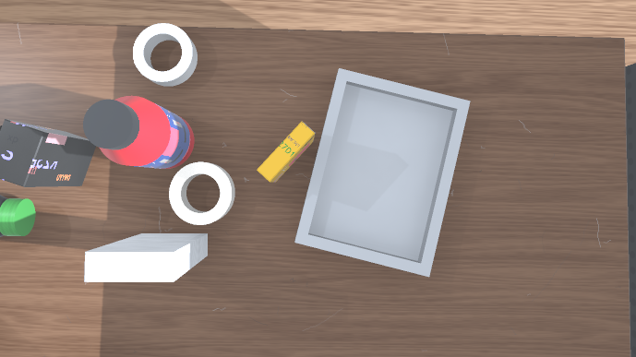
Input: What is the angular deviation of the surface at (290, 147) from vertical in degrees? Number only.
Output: 90
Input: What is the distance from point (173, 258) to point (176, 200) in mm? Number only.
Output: 99
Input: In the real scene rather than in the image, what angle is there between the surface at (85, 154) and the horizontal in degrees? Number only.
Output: 90
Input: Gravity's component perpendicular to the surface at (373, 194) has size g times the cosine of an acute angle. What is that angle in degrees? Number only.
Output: 0
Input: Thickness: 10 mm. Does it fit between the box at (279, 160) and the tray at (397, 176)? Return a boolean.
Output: False
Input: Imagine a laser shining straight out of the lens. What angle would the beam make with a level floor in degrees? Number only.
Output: 88
